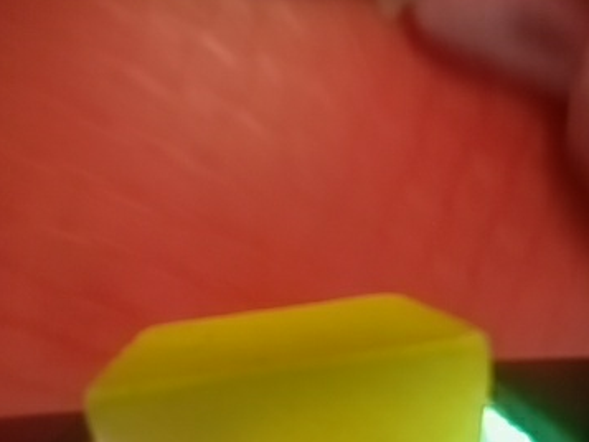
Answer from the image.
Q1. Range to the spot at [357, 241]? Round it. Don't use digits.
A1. Eight centimetres

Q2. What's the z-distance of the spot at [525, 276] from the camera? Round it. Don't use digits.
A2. Nine centimetres

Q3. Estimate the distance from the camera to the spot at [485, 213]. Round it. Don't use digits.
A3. Nine centimetres

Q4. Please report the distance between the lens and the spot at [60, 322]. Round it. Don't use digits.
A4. Eight centimetres

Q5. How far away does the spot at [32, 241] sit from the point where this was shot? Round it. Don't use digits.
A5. Eight centimetres

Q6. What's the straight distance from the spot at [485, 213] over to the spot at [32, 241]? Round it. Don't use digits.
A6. Seven centimetres

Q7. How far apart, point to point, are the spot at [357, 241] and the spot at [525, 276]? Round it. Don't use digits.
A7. Three centimetres

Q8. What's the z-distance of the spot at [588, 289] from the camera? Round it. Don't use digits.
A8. Nine centimetres

